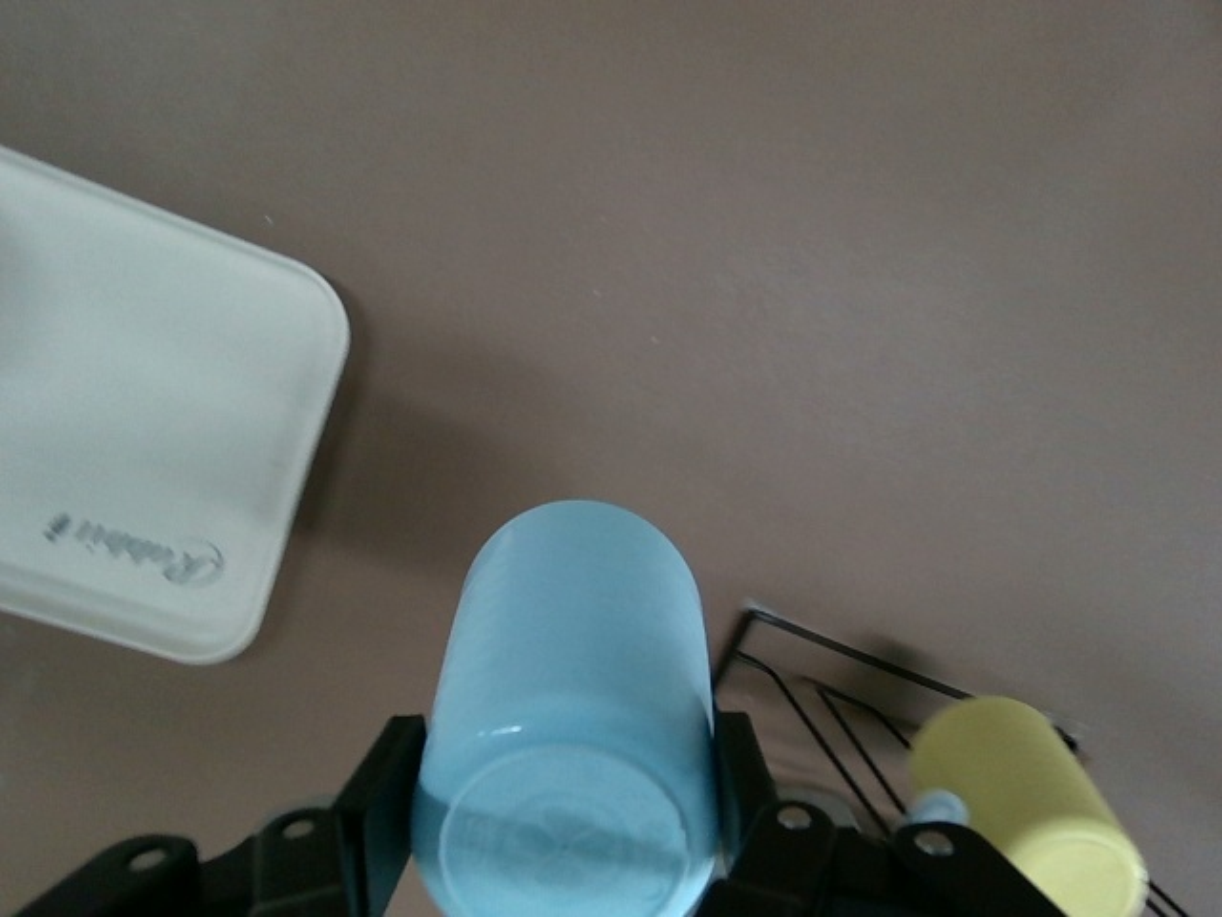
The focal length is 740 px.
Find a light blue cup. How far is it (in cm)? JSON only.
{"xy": [566, 793], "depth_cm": 12.7}
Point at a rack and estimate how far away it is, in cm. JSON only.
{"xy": [833, 707], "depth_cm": 43.9}
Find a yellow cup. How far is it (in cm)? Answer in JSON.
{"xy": [990, 749], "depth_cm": 33.5}
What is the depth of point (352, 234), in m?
0.365
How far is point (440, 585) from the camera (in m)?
0.406
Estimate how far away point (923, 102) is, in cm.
37.5
